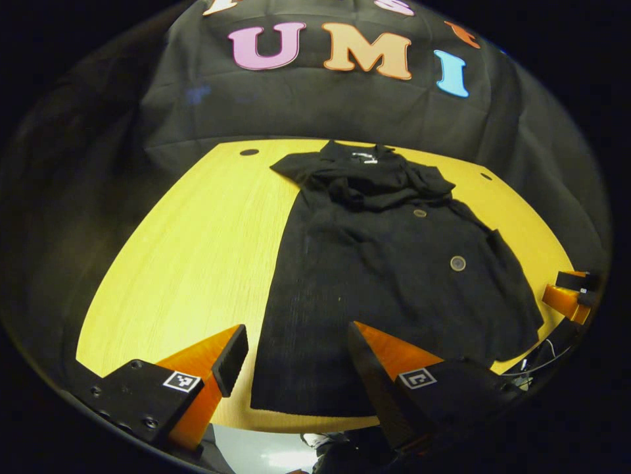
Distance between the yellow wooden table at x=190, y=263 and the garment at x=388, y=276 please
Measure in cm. 23.0 centimeters
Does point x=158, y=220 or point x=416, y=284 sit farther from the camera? Point x=158, y=220
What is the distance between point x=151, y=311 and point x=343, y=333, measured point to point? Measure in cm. 20.3 centimeters
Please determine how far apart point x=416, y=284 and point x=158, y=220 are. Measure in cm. 38.8 centimeters
